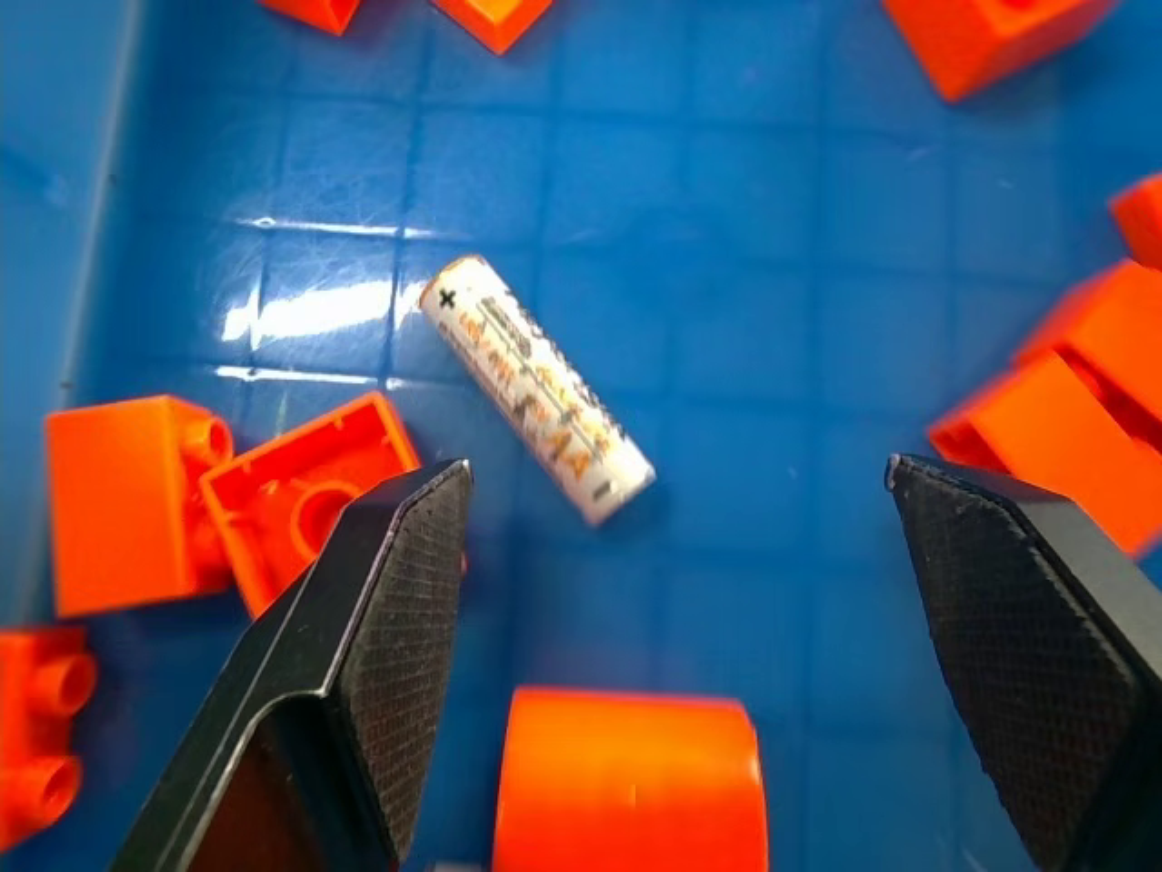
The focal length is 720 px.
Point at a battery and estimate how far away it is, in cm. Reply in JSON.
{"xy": [551, 407], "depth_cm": 11.0}
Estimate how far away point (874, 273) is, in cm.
12.7
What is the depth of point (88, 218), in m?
0.122
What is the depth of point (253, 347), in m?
0.122
